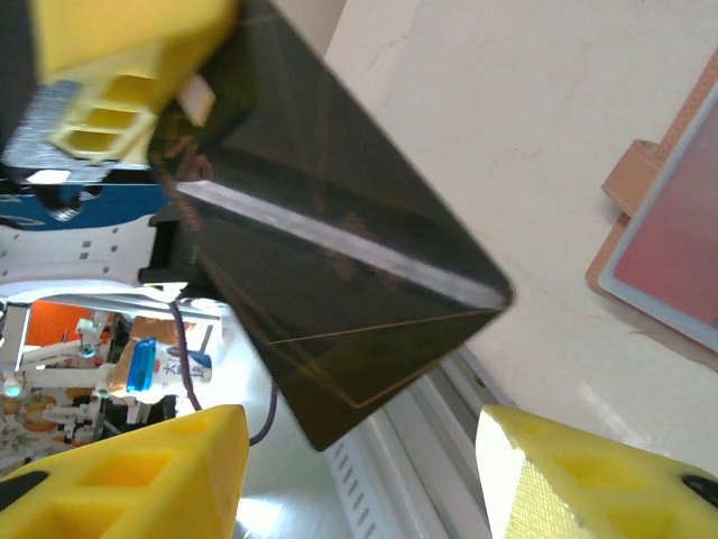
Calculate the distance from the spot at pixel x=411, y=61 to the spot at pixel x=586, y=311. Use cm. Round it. 27 centimetres.
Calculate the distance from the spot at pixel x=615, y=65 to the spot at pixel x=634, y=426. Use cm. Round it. 16 centimetres.
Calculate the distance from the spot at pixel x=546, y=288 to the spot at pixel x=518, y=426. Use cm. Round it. 15 centimetres.
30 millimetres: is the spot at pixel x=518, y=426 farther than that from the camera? Yes.
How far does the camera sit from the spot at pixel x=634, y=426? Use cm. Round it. 17 centimetres.
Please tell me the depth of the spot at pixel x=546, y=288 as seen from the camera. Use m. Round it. 0.21 metres.
